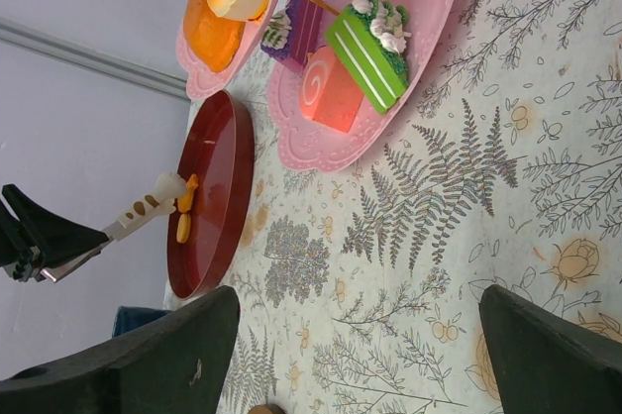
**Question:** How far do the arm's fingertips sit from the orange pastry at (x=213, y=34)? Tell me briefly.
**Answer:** The fingertips are 9.2 inches from the orange pastry at (x=213, y=34).

